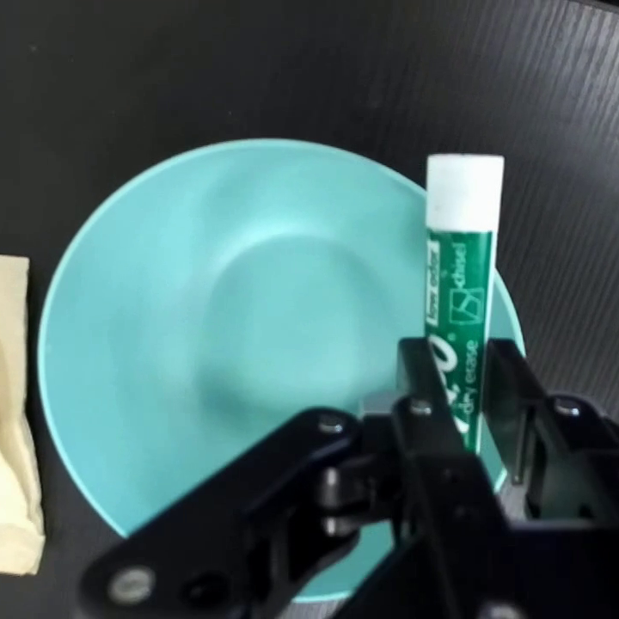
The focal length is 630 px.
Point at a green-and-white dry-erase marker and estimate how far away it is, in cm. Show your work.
Pixel: (463, 266)
Edge pixels: (426, 297), (491, 302)
Apparent size = √((491 - 426)² + (302 - 297)²) = 65 px
True size ≈ 1.7 cm
Distance from the camera = focal length × true size / apparent size = 630 × 1.7 / 65 = 16.5 cm
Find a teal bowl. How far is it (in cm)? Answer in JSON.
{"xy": [276, 317], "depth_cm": 29.4}
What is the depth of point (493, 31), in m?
0.254
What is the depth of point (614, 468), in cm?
10.0
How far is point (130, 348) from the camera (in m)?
0.279
